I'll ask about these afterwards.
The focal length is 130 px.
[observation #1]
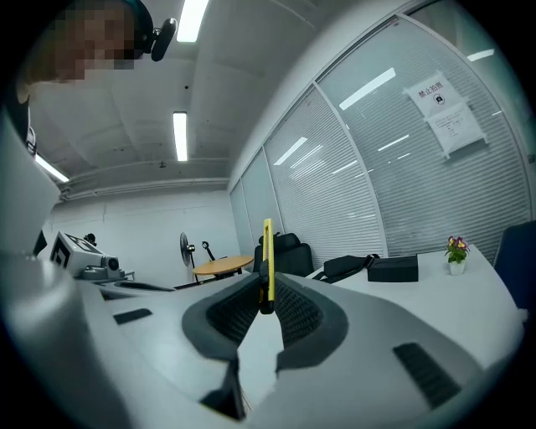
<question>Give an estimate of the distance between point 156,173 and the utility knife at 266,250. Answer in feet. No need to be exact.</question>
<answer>14 ft</answer>
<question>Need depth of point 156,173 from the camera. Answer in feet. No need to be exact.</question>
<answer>9 ft</answer>
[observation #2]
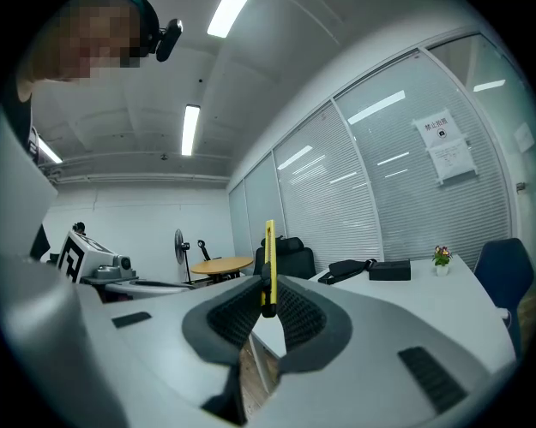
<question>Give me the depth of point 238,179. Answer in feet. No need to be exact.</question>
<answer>9 ft</answer>
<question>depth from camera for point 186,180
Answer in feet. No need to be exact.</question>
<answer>9 ft</answer>
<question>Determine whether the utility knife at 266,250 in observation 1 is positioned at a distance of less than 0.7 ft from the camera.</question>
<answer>Yes</answer>
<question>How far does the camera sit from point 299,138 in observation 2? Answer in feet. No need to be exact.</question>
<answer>5 ft</answer>
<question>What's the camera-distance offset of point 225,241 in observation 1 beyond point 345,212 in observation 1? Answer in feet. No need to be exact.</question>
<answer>8 ft</answer>
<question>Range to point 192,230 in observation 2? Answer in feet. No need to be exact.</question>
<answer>10 ft</answer>
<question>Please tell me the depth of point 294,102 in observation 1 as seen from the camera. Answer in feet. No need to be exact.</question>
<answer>4 ft</answer>
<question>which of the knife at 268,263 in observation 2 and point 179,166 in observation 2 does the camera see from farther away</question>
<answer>Point 179,166 in observation 2</answer>
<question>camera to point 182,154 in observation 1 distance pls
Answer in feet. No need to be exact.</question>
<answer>7 ft</answer>
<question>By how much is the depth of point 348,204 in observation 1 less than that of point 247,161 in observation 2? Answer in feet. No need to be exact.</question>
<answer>5 ft</answer>
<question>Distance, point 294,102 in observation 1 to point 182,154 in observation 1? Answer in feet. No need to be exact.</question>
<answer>7 ft</answer>
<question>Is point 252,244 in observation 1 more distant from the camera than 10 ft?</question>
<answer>No</answer>
